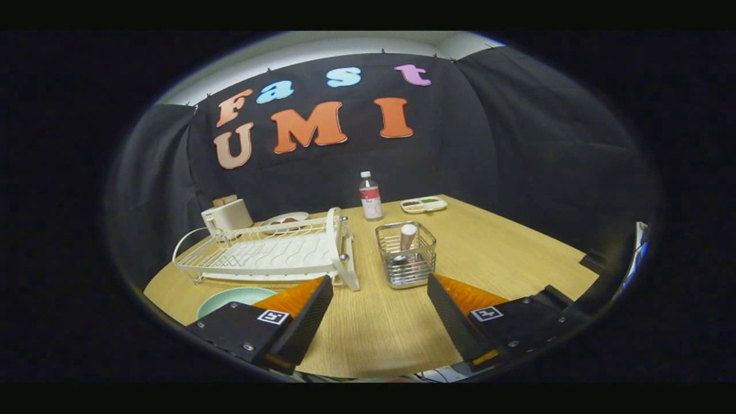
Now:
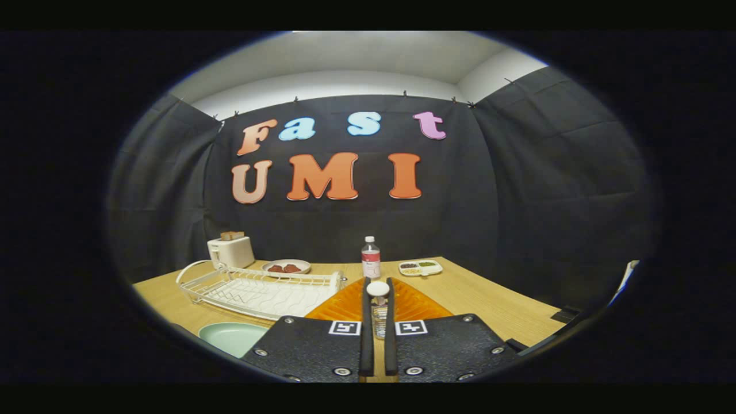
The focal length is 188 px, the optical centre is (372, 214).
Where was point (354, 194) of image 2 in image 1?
[343, 137]
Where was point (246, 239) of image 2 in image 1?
[240, 201]
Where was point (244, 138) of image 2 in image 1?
[221, 111]
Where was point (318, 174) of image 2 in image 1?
[303, 124]
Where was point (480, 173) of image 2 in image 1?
[472, 113]
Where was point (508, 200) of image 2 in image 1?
[503, 139]
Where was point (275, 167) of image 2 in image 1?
[257, 126]
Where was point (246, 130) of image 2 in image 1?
[221, 104]
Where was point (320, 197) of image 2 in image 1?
[308, 145]
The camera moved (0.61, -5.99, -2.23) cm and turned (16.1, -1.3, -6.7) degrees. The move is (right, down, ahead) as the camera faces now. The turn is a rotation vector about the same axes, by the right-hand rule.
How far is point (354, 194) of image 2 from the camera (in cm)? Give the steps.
Match in image 1: (343, 137)
Lens distortion: too large to triangulate
Estimated depth ≈ 85.6 cm
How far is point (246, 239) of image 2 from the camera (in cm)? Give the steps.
Match in image 1: (240, 201)
Lens distortion: too large to triangulate
Estimated depth ≈ 67.8 cm
